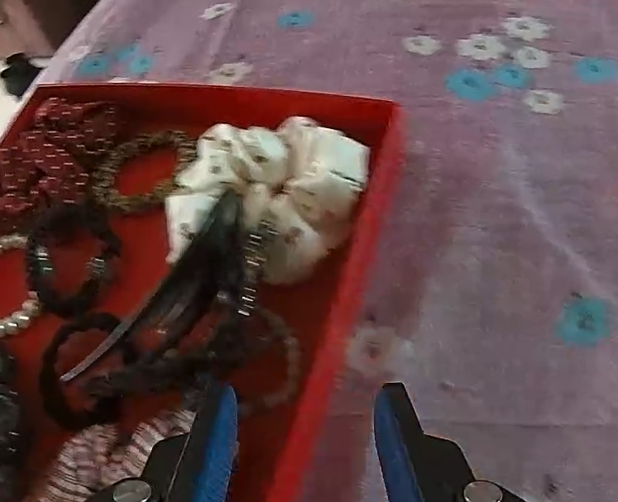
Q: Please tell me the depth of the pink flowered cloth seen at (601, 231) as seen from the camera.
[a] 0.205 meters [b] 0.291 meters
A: a
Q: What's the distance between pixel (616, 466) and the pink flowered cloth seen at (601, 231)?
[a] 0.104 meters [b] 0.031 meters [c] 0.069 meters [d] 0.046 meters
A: a
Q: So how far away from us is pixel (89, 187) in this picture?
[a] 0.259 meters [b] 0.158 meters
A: a
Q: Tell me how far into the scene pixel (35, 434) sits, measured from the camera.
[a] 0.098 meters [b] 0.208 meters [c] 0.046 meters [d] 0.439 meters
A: b
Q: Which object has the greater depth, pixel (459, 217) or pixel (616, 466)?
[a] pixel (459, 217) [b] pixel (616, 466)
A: a
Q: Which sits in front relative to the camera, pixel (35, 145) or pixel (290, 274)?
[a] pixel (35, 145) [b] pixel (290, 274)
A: b
